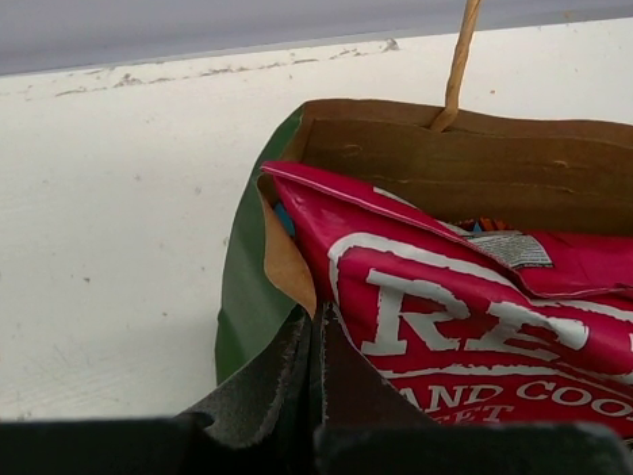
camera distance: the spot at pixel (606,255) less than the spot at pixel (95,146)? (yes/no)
yes
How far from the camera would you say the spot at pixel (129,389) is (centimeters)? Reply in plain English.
I'd estimate 35.1 centimetres.
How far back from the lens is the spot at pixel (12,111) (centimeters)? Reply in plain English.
It's roughly 39.0 centimetres from the lens.
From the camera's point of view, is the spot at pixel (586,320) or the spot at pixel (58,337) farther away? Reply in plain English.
The spot at pixel (58,337) is deeper.
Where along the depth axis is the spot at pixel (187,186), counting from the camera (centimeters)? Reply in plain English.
I'd estimate 39.8 centimetres.
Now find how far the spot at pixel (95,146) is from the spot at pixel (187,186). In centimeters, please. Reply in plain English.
It comes to 7.2 centimetres.
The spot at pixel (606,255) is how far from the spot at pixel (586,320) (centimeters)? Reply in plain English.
Somewhere around 3.3 centimetres.
